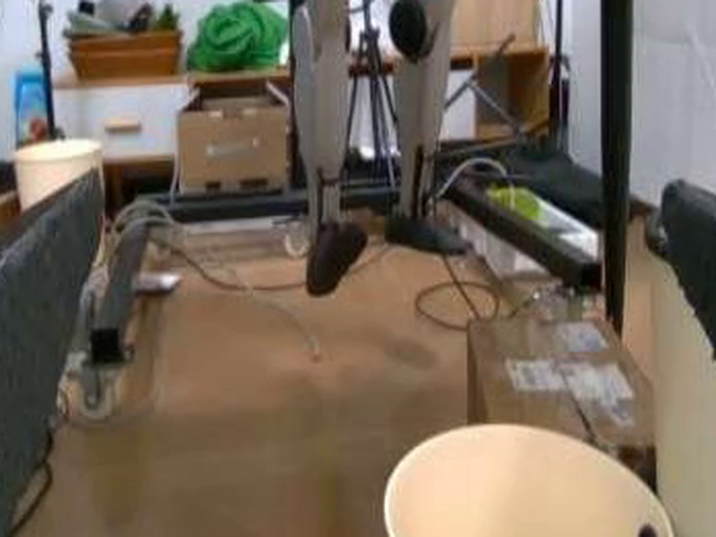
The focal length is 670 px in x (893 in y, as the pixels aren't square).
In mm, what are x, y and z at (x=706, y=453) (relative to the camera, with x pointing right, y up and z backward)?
(236, -93, -478)

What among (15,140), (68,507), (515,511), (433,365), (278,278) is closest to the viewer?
(515,511)

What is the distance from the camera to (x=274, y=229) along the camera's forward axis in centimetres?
210.0

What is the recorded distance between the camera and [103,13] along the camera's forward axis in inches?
84.86

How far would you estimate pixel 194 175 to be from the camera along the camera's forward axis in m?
2.086

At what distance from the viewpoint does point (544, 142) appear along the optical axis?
2.530 metres

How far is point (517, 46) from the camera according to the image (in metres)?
2.497

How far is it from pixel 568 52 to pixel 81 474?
1.996 meters

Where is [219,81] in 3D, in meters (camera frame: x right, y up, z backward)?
(-0.483, 0.483, -2.244)

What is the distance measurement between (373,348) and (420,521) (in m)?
0.839

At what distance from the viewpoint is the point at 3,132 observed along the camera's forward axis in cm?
239.2

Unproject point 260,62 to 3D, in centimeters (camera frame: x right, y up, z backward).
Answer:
(-34.4, 53.7, -227.2)

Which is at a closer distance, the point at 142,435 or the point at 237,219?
the point at 142,435

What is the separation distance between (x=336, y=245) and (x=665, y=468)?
73.7cm

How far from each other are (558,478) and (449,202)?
4.843 ft

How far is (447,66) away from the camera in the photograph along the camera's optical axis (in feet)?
4.247

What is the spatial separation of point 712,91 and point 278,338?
1181 mm

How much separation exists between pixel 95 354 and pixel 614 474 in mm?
893

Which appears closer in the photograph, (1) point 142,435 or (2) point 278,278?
(1) point 142,435

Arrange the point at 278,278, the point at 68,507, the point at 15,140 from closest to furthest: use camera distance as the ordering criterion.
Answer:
the point at 68,507, the point at 278,278, the point at 15,140

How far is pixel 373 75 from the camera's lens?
7.694 feet

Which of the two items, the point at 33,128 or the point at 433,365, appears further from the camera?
the point at 33,128

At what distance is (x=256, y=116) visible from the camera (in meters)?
2.076
